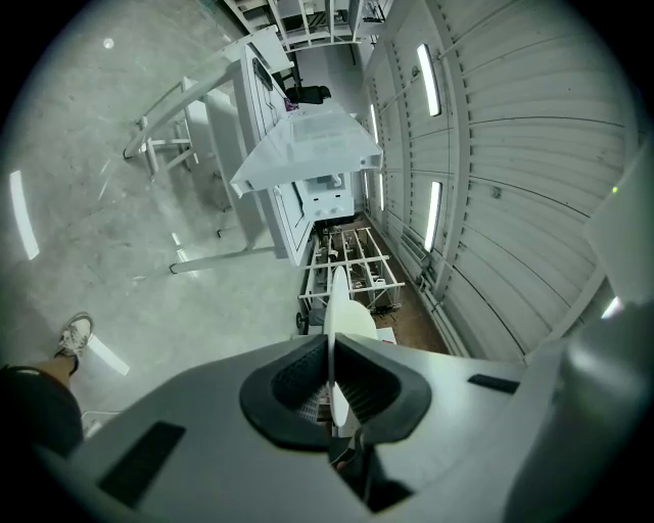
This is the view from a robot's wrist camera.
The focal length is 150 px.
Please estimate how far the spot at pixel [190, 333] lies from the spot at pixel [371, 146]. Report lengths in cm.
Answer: 123.6 cm
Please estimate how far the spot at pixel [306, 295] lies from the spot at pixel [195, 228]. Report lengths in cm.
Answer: 222.0 cm
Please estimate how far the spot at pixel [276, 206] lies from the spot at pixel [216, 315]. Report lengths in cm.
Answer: 102.8 cm
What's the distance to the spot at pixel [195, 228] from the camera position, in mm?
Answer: 877 mm
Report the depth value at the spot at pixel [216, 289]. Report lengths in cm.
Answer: 102.4 cm
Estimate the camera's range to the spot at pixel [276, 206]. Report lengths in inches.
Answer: 18.3 in
